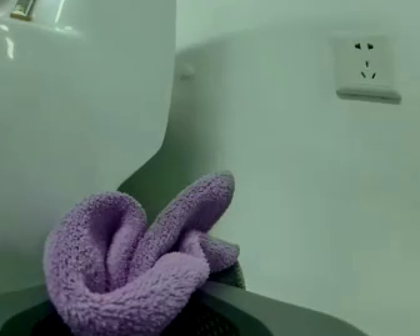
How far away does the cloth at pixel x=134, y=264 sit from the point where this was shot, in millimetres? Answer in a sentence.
That's 66mm.

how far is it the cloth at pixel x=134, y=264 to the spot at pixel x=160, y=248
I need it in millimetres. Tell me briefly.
Looks like 13mm.

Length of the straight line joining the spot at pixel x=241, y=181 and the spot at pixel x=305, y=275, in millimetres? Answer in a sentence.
They're about 165mm apart.

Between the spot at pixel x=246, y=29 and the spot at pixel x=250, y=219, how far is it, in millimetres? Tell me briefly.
Just about 304mm.

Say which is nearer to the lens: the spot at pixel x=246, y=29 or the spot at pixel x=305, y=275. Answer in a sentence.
The spot at pixel x=305, y=275 sits closer.

